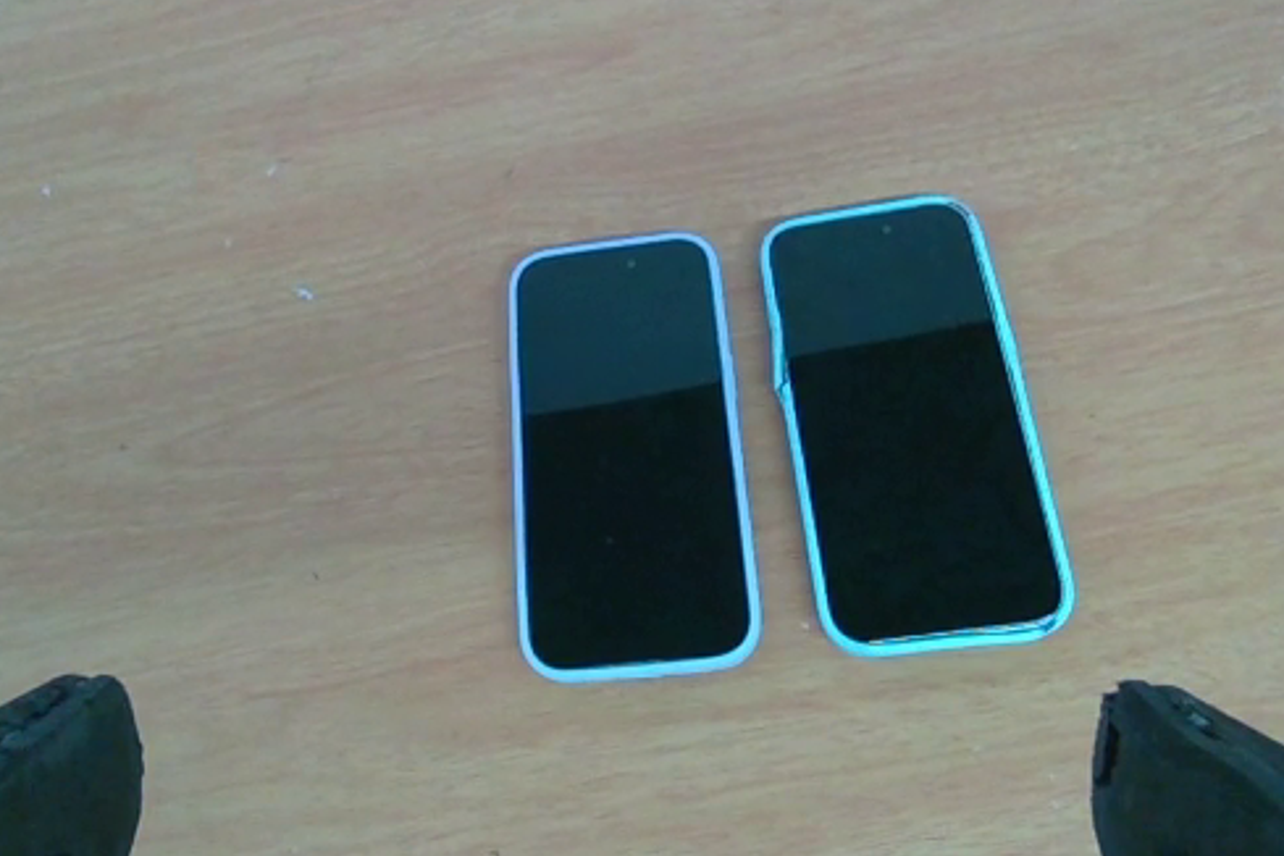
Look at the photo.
**Question:** The phone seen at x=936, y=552 would fall on which page of a book spread, left or right, if the image is printed mirrored?
**Answer:** Left

**Question:** Is the phone less or more of a hazard to an arm working on the left side of the view than to one on the right?
**Answer:** Less

